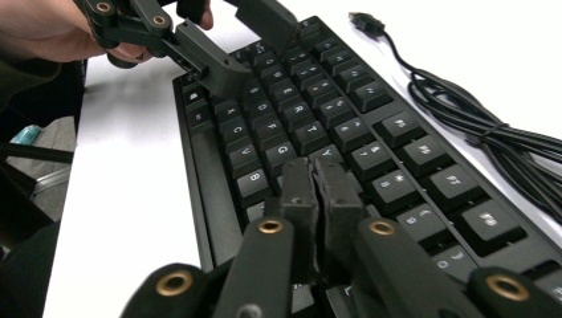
Prompt: From the camera, how far is the keyboard at (x=371, y=100)?
Response: 0.156 m

Prompt: Which one's nearer, the spot at pixel (x=393, y=210) or the spot at pixel (x=557, y=125)?
Response: the spot at pixel (x=393, y=210)

Prompt: Estimate depth: the spot at pixel (x=261, y=122).
Response: 0.170 m

Prompt: is the spot at pixel (x=430, y=178) more distant from the lens than the spot at pixel (x=57, y=159)
Reply YES or NO.
Response: NO

Prompt: what depth is the spot at pixel (x=244, y=76) at
Response: 0.146 m

Prompt: Depth estimate for the spot at pixel (x=223, y=192), please.
Response: 0.148 m

Prompt: Between the keyboard at (x=371, y=100) and the spot at pixel (x=261, y=122), what's the distance?
Response: 0.063 m

